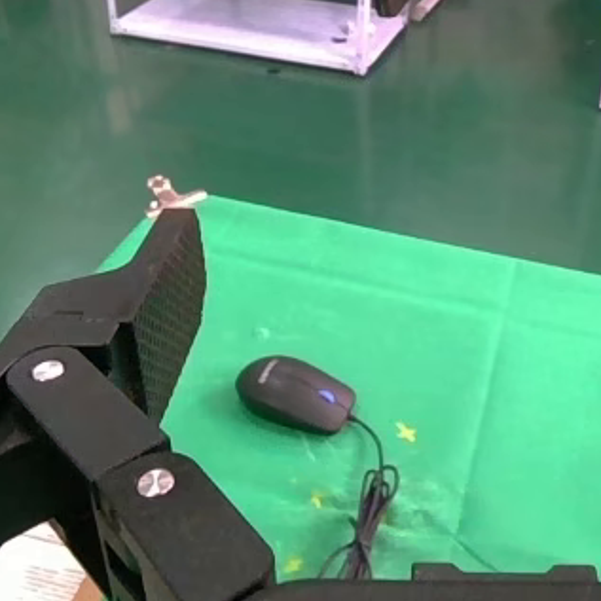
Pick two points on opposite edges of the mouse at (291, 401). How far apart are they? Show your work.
Actual size: about 5.4 cm
Edge pixels: (284, 425), (305, 362)
Size in the image = sqrt((305 - 284)^2 + (425 - 362)^2) = 66 px
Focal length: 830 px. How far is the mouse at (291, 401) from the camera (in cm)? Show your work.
Depth = focal length * actual size / size in the image = 830 * 5.4 / 66 = 67.9 cm
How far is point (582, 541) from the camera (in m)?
0.632
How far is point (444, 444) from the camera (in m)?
0.703
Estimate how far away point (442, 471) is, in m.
0.681
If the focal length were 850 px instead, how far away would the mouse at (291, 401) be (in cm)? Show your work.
Depth = focal length * actual size / size in the image = 850 * 5.4 / 66 = 69.5 cm
